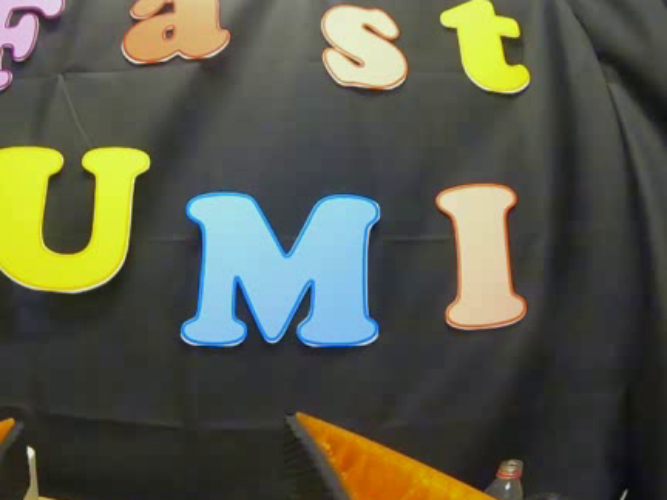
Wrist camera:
The segment joining the surface at (246, 116) and the surface at (67, 233) has a length of 43.8cm.
The camera depth at the surface at (227, 40) is 96.1cm.
From the viewpoint of this photo, the surface at (454, 448) is 88.4cm away.
The surface at (44, 144) is at a depth of 84.8cm.
